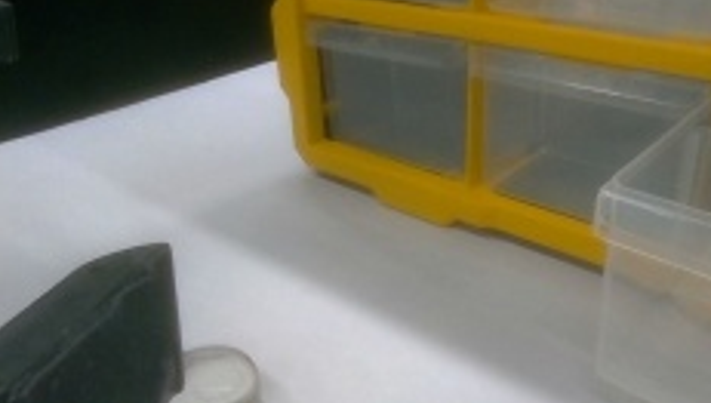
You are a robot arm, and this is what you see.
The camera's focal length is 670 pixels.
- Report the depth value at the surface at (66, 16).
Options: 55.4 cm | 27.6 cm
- 55.4 cm
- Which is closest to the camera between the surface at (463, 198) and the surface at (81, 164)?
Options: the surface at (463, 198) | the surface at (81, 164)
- the surface at (463, 198)
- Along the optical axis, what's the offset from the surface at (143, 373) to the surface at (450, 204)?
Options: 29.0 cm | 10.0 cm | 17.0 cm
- 29.0 cm
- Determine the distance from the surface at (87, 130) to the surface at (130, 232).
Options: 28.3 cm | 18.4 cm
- 18.4 cm
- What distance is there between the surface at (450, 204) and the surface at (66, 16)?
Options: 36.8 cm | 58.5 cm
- 36.8 cm
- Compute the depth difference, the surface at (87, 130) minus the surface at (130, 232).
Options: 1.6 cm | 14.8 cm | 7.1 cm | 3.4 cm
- 14.8 cm
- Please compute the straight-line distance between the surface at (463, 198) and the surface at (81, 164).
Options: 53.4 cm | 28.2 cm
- 28.2 cm
